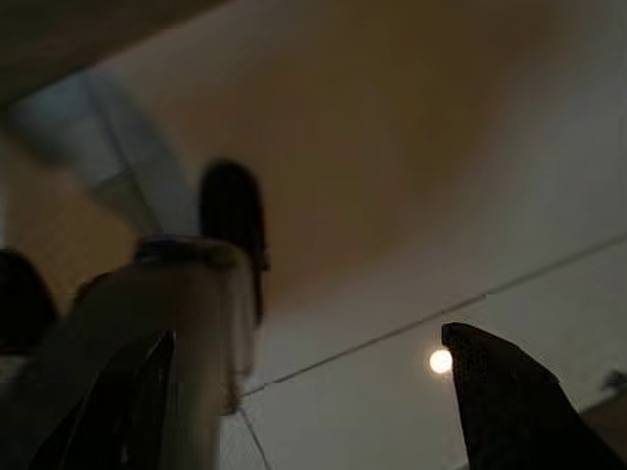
(1) what is distance of pixel column 301, row 384 to the camera
Solution: 63.4 centimetres from the camera.
(2) what is distance of pixel column 187, row 217 to the camera
Solution: 58.8 centimetres from the camera.
(3) what is distance of pixel column 164, row 36 to the camera
Solution: 55.6 centimetres from the camera.
